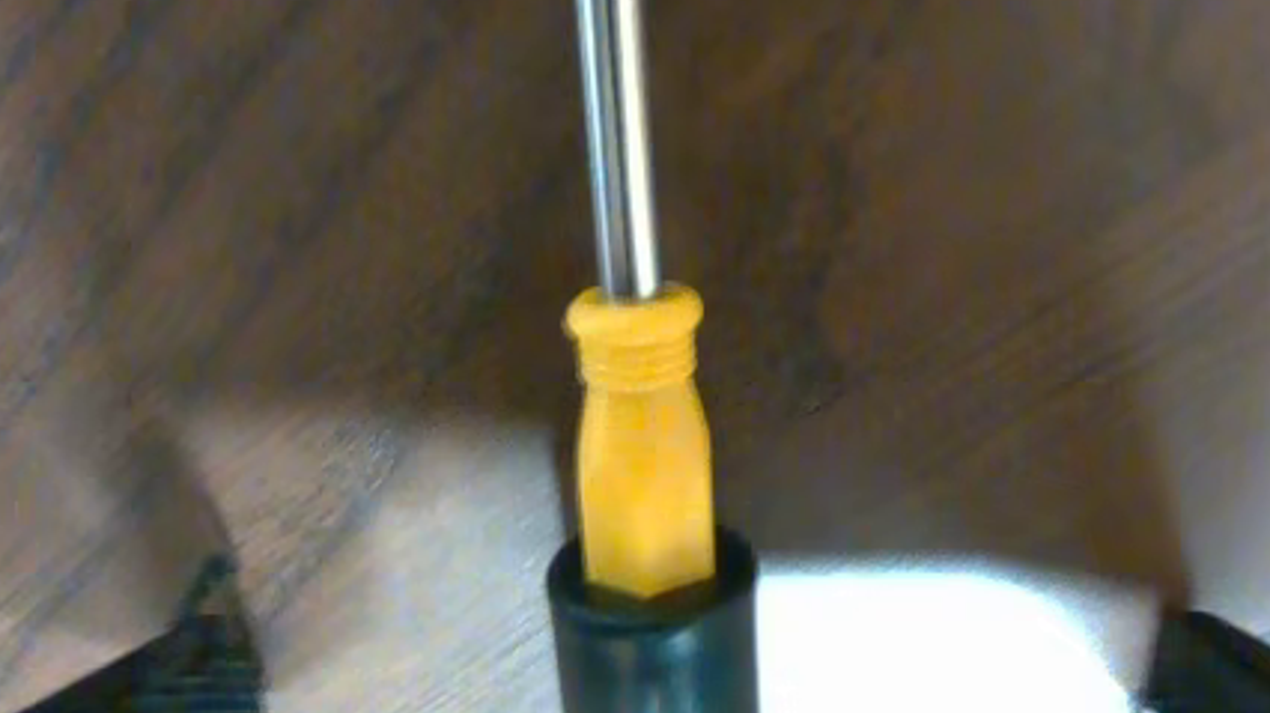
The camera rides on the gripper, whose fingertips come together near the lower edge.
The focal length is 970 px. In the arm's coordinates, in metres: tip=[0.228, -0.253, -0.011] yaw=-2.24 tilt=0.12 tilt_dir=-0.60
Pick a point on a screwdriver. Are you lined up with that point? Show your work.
Screwdriver: pixel (654, 574)
Going straight down, the gripper lands at: (692, 697)
Offset right in the picture ≈ -0.002 m
Offset up in the picture ≈ 0.022 m
Picture right, in the arm's axes = (cos(yaw), sin(yaw)) = (cos(-2.24), sin(-2.24)) = (-0.620, -0.784)
Picture up, in the arm's axes = (-sin(yaw), cos(yaw)) = (0.784, -0.620)
Move = offset right * picture right + offset up * picture up = -0.002 * (-0.620, -0.784) + 0.022 * (0.784, -0.620) = (0.018, -0.012) m
Target = tip + move = (0.228, -0.253) + (0.018, -0.012) = (0.246, -0.265) m
Distance to move = sqrt(0.018^2 + (-0.012)^2) = 0.022 m
Lined up (within 0.02 m)? 0.022 >= 0.02, so no
